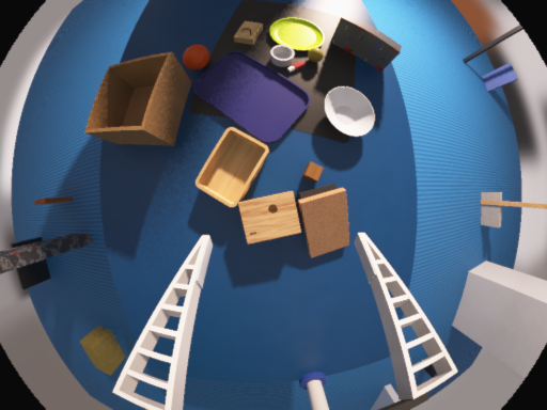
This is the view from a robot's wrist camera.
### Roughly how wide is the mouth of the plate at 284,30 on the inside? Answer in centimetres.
14

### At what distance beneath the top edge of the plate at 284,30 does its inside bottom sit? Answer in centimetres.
1

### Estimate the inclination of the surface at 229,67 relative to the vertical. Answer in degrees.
90

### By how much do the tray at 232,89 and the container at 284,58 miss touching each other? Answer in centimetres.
2

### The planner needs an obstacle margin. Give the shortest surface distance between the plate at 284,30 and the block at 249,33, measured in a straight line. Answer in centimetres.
2

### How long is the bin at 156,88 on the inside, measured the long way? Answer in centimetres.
17

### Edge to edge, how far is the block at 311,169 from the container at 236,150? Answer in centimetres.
8

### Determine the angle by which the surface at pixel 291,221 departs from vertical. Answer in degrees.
90

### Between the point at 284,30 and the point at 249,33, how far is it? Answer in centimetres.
10

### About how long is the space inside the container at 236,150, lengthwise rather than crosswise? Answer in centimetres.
12

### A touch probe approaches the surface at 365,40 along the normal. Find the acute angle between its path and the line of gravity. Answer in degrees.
90

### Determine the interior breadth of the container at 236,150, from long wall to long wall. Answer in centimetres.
8

